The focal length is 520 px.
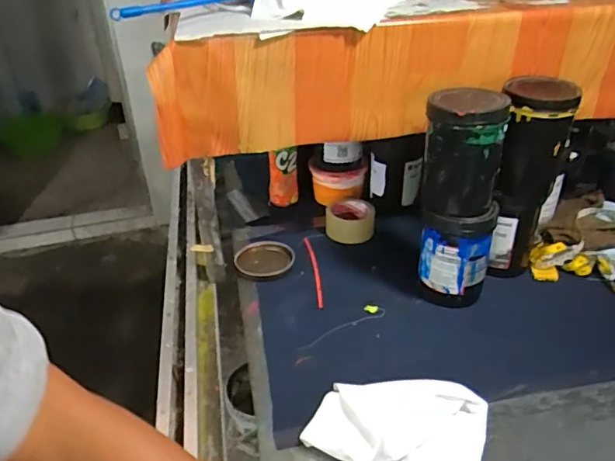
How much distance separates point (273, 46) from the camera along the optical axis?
27.88 inches

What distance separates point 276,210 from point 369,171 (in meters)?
0.21

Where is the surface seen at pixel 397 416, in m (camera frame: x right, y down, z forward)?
(0.109, 0.227, 0.639)

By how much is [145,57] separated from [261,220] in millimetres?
1198

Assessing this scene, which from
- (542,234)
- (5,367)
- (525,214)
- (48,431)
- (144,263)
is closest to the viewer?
(5,367)

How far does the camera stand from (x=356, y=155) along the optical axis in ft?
3.45

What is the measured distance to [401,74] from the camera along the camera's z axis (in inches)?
31.12

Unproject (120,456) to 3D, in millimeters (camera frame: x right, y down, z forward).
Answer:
(-115, 140, 323)

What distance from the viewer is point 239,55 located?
708 millimetres

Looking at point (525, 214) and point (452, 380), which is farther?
point (525, 214)

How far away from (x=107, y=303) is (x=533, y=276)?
1.72 metres

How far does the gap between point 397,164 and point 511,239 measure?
0.28 meters

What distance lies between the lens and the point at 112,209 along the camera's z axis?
8.090ft

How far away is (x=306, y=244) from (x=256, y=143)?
270mm

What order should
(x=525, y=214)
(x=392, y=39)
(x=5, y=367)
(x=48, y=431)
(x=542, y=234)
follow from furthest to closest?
(x=542, y=234)
(x=525, y=214)
(x=392, y=39)
(x=48, y=431)
(x=5, y=367)

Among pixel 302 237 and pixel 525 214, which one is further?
pixel 302 237

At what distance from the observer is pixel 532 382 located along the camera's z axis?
2.261ft

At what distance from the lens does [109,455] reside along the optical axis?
32.0cm

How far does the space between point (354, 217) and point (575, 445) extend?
54.4 cm

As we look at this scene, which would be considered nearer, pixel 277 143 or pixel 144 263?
pixel 277 143

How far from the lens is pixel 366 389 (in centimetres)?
68.1

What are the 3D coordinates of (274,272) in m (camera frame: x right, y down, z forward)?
(-0.058, 0.074, 0.915)

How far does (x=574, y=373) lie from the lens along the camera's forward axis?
2.302ft
